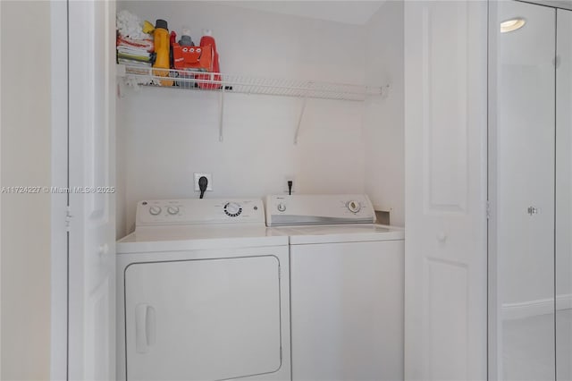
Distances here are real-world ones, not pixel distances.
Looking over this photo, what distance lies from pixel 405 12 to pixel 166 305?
1.76m

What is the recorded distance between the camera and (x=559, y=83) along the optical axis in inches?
39.9

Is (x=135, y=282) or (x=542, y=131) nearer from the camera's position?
(x=542, y=131)

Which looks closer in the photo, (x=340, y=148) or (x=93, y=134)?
(x=93, y=134)

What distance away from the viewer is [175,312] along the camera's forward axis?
1302 mm

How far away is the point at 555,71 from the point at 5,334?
1.66 metres

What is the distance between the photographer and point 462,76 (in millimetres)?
1197

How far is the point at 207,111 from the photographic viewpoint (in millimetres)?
2066

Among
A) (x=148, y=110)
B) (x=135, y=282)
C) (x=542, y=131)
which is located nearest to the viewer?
(x=542, y=131)

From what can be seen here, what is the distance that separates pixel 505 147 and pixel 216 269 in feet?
4.06

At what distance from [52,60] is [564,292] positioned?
164 cm

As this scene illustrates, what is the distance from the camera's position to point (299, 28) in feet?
7.37

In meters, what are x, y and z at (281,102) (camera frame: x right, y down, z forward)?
(-0.03, -0.63, 2.20)

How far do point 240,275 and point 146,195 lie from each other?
37.9 inches

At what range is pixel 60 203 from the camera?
2.48ft

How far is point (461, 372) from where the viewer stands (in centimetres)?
122

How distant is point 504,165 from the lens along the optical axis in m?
1.13

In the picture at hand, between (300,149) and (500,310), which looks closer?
(500,310)

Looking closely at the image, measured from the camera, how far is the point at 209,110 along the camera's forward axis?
2.07m

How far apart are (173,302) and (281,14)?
201 centimetres

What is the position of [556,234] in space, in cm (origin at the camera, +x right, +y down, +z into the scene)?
(90, 15, 102)

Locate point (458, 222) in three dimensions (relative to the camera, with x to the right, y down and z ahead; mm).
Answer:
(688, 126, 1220)

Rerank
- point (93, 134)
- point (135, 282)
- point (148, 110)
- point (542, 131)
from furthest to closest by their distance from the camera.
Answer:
point (148, 110) > point (135, 282) > point (542, 131) > point (93, 134)
